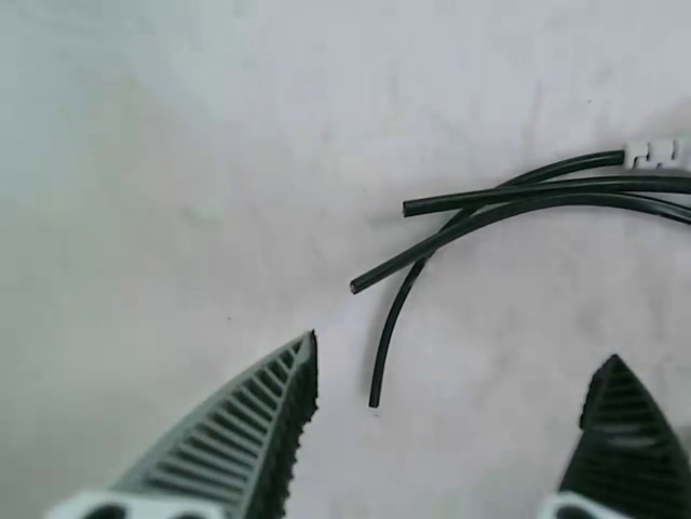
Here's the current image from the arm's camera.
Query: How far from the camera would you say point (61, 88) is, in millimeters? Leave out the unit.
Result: 168
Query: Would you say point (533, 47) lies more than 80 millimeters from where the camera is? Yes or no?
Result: yes
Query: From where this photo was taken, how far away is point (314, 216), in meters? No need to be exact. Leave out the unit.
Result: 0.16
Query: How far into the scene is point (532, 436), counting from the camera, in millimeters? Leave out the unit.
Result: 161
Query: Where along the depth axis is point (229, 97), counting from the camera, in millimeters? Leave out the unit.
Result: 165
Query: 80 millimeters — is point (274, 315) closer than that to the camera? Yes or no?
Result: no
